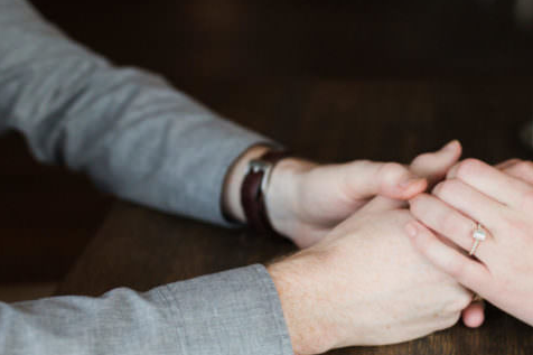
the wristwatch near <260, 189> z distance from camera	45.8 inches
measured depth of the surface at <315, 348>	39.3 inches
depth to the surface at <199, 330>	38.4 inches
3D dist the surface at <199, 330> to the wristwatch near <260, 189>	8.2 inches
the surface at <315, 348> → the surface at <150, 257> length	7.2 inches
